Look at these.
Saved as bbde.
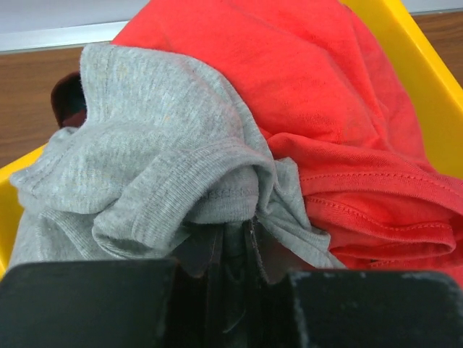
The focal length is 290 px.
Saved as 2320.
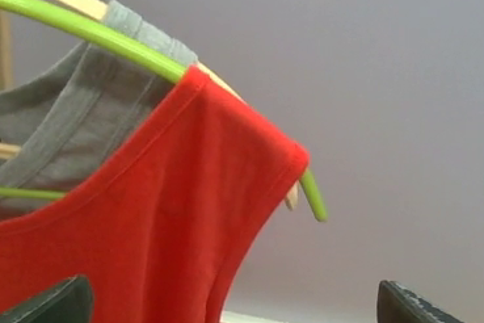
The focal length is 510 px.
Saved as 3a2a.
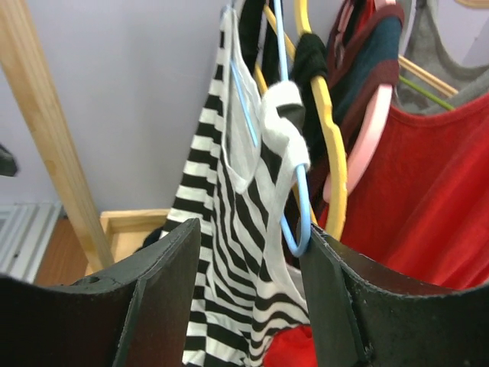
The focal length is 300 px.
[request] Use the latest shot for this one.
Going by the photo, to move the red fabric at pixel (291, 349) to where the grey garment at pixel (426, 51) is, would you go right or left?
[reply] right
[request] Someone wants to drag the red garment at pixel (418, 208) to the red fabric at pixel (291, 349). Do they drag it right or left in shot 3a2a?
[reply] left
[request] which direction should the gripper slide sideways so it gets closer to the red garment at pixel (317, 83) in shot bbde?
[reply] right
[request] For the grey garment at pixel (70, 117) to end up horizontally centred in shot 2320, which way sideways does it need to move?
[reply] right
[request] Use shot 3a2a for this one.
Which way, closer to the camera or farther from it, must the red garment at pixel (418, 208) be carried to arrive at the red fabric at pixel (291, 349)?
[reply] farther
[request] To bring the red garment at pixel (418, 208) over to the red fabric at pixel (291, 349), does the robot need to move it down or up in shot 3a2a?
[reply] down
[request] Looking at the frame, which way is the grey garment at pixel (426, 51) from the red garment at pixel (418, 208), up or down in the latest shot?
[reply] up
